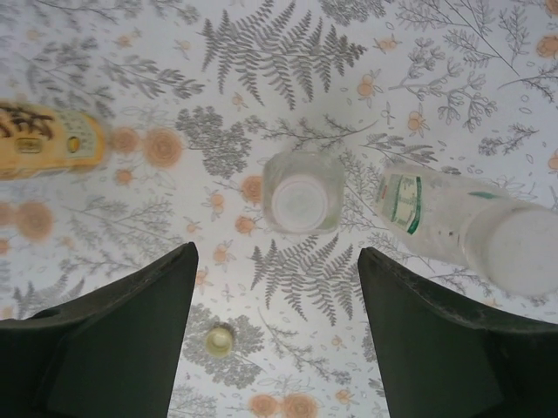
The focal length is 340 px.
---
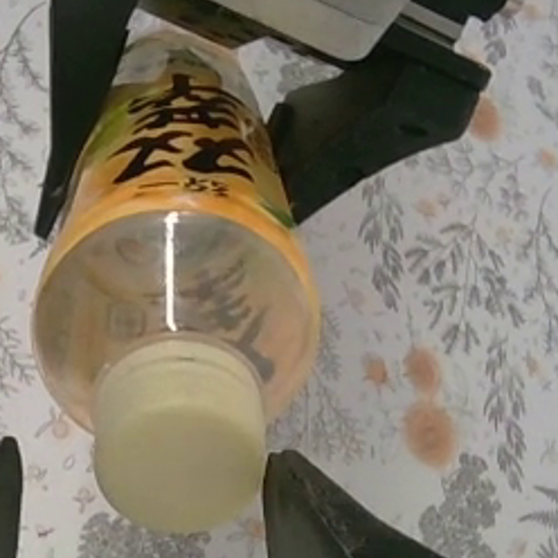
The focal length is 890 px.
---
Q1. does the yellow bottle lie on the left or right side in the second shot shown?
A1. left

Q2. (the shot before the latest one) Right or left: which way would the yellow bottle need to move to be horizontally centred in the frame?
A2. right

